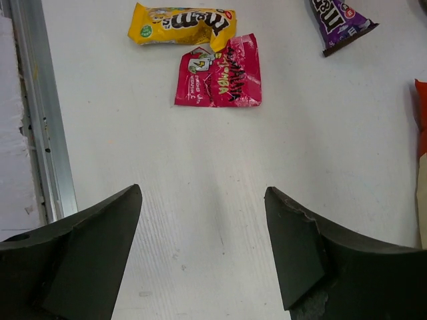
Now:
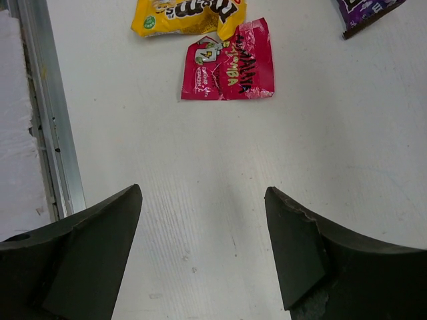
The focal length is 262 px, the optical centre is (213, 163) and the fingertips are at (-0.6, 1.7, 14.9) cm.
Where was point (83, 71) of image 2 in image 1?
[78, 73]
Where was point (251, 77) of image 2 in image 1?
[240, 87]
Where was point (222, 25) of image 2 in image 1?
[215, 38]
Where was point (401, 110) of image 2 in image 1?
[372, 122]
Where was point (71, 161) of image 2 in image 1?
[62, 161]
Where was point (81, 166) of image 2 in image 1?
[73, 166]
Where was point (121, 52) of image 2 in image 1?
[116, 57]
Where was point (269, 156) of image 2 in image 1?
[256, 160]
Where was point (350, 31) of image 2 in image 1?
[329, 50]
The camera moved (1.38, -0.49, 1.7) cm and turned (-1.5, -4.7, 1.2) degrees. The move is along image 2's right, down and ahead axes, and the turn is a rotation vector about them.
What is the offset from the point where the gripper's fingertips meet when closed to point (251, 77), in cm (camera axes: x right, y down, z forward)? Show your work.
Same point in image 1: (240, 87)
Lens distortion: small
Without the rotation = (240, 87) rotated by (1.5, 4.7, -1.2) degrees = (261, 78)
Disparity in x = 261 − 251 = 10 px
Pixels from centre = 261 − 213 = 48 px
Depth = (focal length × move right − pixels from centre × move ahead) / disparity = (262 × 1.38 − 48 × 1.7) / 10 = (361.56 − 81.6) / 10 = 279.96 / 10 = 28.0 cm
Right of the camera = (x − centre x) × depth / focal length = (251 − 213) × 28.0 / 262 = 4.1 cm
Down from the camera = (y − centre y) × depth / focal length = (77 − 163) × 28.0 / 262 = -9.2 cm
From the fingertips = (right, down, depth) − fingertips = (4.1, -9.2, 28.0) − (-0.6, 1.7, 14.9) = (4.7, -10.9, 13.1) cm
Would the fingertips close on that exact spot? no
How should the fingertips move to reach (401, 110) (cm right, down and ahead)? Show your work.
Same point in image 1: (372, 122)
Lens distortion: small
Without the rotation = (372, 122) rotated by (1.5, 4.7, -1.2) degrees = (403, 109)
Disparity in x = 403 − 401 = 2 px, too small to triangulate
Depth ≈ 28.5 cm
Right of the camera ≈ 20.8 cm
Down from the camera ≈ -5.9 cm
From the fingertips = (right, down, depth) − fingertips = (20.8, -5.9, 28.5) − (-0.6, 1.7, 14.9) = (21.4, -7.6, 13.6) cm
Would the fingertips close on that exact spot? no
